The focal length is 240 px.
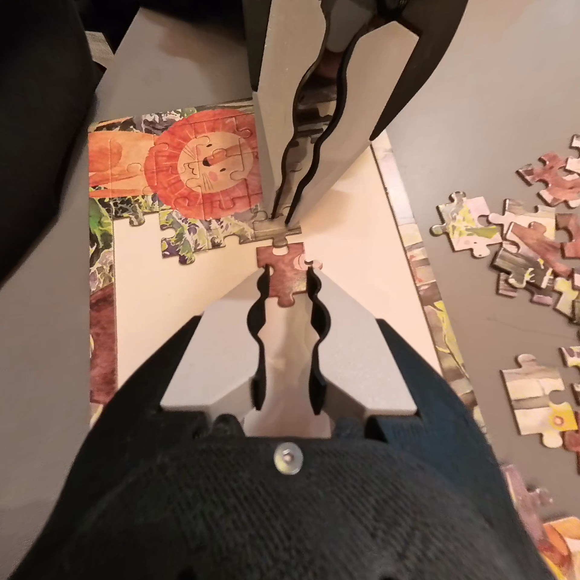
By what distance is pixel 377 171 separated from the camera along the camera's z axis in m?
0.17

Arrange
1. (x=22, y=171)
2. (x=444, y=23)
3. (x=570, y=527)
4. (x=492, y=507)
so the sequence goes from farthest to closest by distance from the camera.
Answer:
1. (x=22, y=171)
2. (x=570, y=527)
3. (x=444, y=23)
4. (x=492, y=507)

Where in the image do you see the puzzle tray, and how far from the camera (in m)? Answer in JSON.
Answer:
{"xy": [138, 298], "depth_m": 0.157}

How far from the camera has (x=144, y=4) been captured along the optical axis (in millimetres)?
214

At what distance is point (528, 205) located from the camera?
0.17 metres

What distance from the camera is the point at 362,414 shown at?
63 millimetres

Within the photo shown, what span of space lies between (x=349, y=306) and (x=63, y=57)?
24.8 centimetres

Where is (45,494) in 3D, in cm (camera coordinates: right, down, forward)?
(-13.4, 11.1, 13.3)

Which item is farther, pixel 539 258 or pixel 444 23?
pixel 539 258

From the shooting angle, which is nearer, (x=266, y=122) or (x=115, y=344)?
(x=266, y=122)

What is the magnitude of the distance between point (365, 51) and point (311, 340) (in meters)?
0.14

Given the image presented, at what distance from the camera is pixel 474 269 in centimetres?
15.8

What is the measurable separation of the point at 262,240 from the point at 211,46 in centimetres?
18.0

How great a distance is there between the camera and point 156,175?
177 millimetres

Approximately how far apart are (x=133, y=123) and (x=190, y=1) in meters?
0.12

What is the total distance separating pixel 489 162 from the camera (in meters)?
0.17

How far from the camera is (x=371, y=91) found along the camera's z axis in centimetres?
11.7

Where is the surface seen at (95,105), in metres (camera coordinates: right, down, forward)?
(-0.153, -0.145, 0.191)
